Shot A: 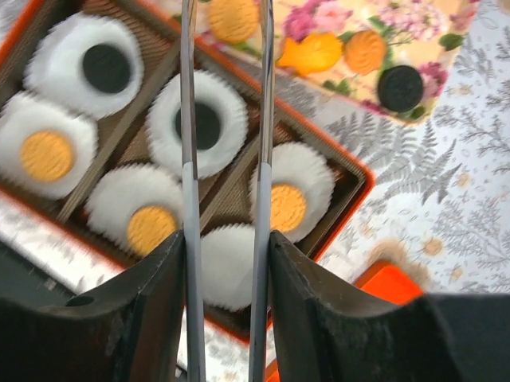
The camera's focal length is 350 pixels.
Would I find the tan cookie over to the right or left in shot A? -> left
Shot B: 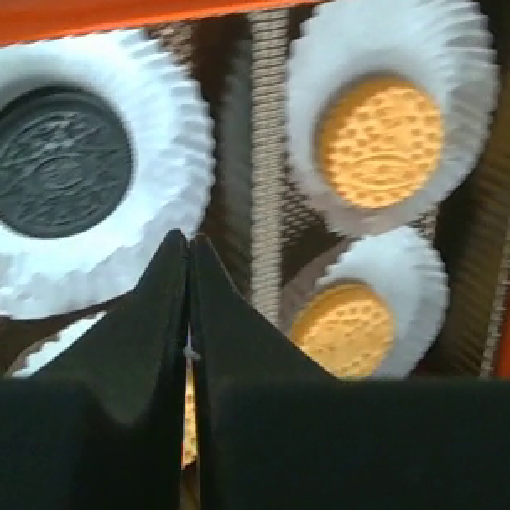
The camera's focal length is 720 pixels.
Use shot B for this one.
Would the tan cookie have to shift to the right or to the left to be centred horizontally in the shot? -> left
